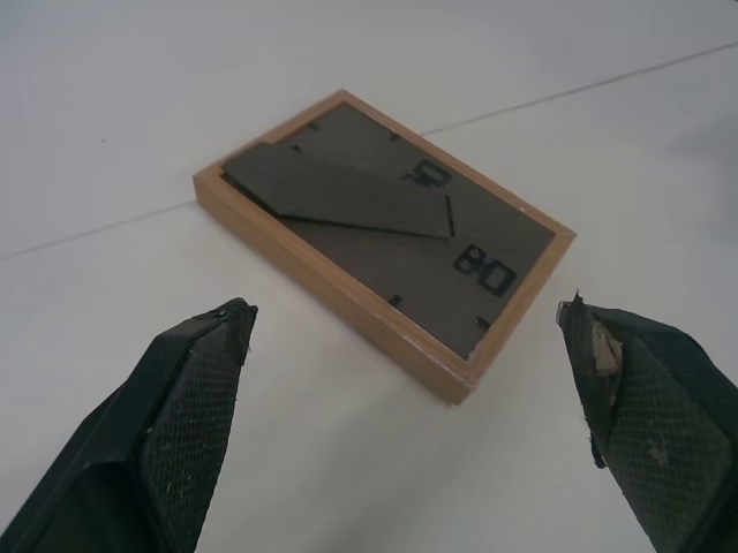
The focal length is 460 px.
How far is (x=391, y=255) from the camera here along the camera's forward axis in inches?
7.90

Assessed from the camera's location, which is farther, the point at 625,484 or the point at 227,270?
the point at 227,270

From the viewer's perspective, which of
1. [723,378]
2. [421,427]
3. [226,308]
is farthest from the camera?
[421,427]

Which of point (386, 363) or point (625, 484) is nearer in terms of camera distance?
point (625, 484)

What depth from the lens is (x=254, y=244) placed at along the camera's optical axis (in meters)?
0.212

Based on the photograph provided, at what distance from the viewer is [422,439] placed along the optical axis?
0.589 feet

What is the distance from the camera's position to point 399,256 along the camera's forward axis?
7.92 inches

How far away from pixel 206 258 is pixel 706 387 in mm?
194

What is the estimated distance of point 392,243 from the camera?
20.4 centimetres

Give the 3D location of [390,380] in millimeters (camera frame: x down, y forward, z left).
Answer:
(43, 192, -9)

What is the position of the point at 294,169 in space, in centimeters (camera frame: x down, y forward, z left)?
(-5.2, 21.8, 3.6)

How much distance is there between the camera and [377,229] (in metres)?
0.207

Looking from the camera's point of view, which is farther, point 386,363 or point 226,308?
point 386,363

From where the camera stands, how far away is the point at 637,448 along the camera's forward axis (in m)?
0.073

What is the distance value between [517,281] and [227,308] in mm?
145

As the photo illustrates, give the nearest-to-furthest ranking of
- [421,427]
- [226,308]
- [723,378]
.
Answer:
[723,378]
[226,308]
[421,427]

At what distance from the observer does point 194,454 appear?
7.2 cm

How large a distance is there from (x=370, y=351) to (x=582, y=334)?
0.385 ft

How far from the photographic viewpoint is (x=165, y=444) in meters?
0.063

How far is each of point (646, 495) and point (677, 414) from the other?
0.017 m

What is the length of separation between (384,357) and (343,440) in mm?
40

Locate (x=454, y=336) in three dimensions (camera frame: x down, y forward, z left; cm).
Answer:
(2.4, 18.3, -3.4)

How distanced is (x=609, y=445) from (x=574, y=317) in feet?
0.085
